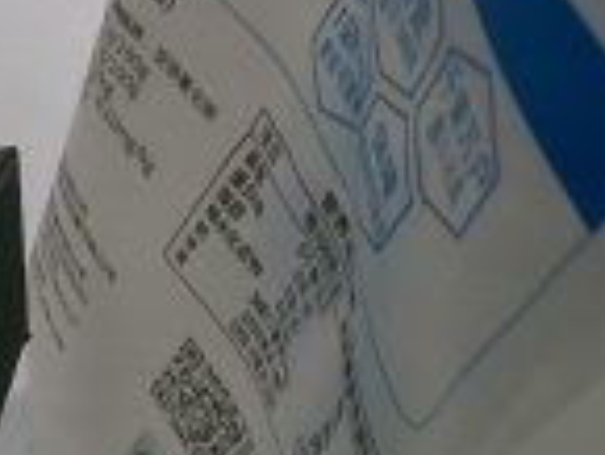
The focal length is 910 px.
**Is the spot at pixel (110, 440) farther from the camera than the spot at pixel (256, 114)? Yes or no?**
Yes.

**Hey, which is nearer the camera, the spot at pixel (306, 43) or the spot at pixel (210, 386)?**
The spot at pixel (306, 43).

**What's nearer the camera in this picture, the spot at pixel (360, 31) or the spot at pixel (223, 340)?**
The spot at pixel (360, 31).

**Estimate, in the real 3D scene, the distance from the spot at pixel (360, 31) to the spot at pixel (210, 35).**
About 0.021 meters.

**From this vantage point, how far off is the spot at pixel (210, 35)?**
About 0.090 meters.

